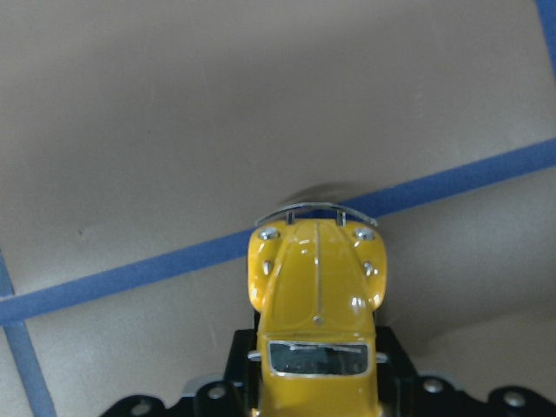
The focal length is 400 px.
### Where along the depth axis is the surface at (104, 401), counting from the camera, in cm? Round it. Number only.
17

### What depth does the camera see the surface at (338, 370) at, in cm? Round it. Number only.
12

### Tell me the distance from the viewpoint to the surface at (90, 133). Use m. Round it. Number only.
0.17

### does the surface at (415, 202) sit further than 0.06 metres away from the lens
Yes.

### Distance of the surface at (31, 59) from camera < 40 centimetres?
Yes.

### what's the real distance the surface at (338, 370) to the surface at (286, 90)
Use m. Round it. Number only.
0.10

